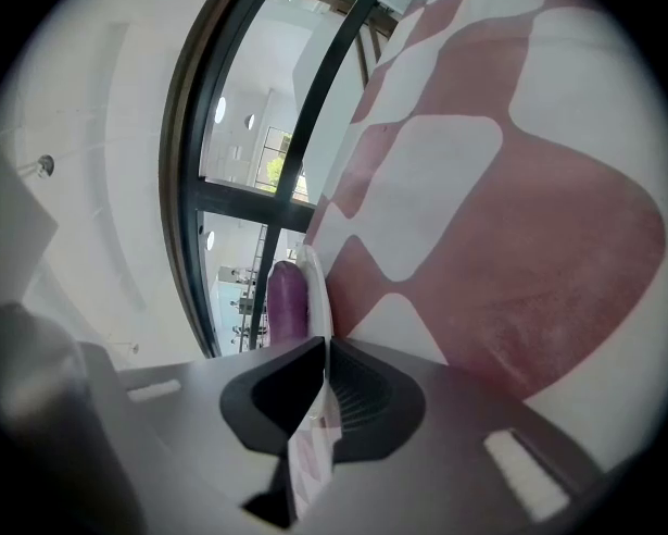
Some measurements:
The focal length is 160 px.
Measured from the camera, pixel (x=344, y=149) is 0.175 m away.
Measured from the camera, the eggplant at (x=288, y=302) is 0.162 m away.
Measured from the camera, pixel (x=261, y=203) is 0.296 m away.
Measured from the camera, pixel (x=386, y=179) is 0.101 m away.
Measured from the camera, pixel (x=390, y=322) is 0.083 m away.
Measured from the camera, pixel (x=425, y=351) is 0.062 m away.
